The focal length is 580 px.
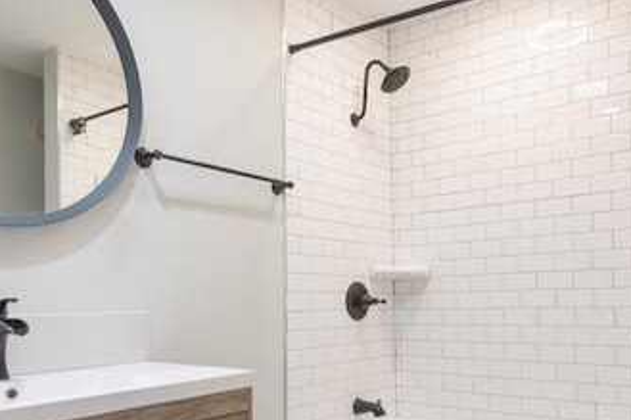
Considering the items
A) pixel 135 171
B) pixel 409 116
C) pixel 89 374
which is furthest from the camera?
pixel 409 116

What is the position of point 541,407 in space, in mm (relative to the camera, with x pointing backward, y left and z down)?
(-2581, -1069, 932)

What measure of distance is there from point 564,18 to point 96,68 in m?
2.08

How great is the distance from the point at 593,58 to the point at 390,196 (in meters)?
1.19

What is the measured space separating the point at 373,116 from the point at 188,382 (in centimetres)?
210

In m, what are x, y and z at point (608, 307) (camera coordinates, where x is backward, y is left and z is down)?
(-2.47, -1.31, 0.44)

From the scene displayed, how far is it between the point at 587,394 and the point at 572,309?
1.27 feet

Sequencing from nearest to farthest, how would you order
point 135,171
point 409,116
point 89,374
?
1. point 89,374
2. point 135,171
3. point 409,116

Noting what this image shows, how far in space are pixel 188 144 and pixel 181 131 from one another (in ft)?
0.18

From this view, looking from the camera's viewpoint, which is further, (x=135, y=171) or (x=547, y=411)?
(x=547, y=411)

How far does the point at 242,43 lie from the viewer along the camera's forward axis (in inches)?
98.3

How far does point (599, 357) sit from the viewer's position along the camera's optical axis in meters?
2.46

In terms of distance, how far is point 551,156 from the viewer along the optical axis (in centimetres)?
272

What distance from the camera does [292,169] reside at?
265 centimetres

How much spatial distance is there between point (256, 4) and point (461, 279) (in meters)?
1.60

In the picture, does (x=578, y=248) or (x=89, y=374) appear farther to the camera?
(x=578, y=248)

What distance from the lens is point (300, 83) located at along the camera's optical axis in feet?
9.06

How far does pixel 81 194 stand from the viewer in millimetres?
1827

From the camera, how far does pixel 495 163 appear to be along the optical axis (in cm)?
290

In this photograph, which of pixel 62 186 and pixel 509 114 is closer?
pixel 62 186

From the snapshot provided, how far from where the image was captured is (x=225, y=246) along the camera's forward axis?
90.0 inches

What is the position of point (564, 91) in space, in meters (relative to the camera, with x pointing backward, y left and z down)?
(-2.73, -1.17, -0.54)

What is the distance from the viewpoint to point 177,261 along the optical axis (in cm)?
210
